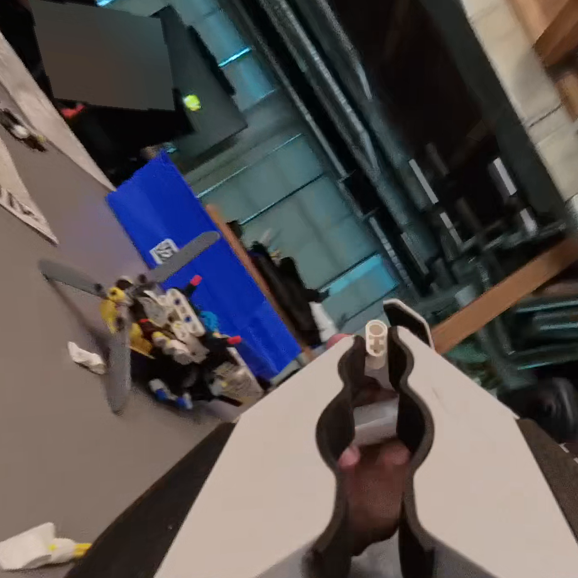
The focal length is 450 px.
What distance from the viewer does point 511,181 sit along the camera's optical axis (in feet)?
9.970

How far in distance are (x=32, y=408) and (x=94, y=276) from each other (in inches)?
8.84

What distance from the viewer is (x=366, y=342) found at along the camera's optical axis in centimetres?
13.5

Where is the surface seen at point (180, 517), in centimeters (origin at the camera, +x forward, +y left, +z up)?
(7.3, 1.7, -3.8)

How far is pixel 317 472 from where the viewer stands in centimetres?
7.8

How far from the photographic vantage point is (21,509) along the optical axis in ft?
0.516

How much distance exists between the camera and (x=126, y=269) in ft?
1.753

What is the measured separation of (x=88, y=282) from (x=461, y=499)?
0.280 meters

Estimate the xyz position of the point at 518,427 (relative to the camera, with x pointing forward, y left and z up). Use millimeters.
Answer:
(82, -48, -29)

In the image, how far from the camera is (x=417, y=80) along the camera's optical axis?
4592mm

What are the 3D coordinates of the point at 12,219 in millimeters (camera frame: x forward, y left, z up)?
(344, 168, 35)

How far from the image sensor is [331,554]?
2.52 inches

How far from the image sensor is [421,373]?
104 mm

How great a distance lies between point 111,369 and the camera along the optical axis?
278 millimetres
